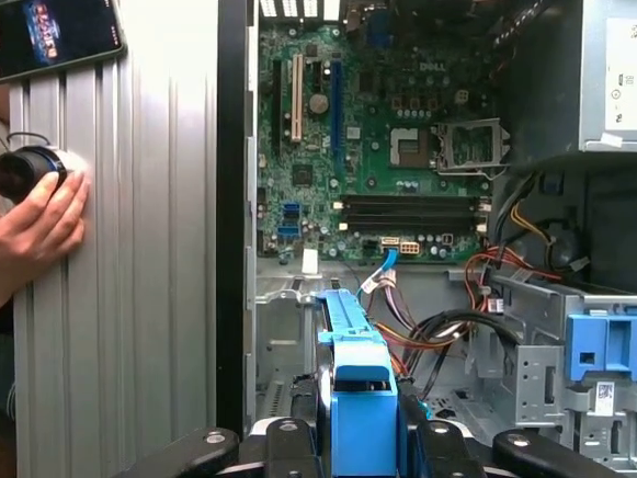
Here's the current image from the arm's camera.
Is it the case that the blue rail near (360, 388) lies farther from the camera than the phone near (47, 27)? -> nope
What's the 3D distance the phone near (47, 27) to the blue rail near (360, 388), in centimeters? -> 50.3
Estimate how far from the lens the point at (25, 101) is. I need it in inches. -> 18.2
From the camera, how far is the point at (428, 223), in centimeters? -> 44.6
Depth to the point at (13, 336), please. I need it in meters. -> 0.507
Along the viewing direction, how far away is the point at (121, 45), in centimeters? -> 44.8
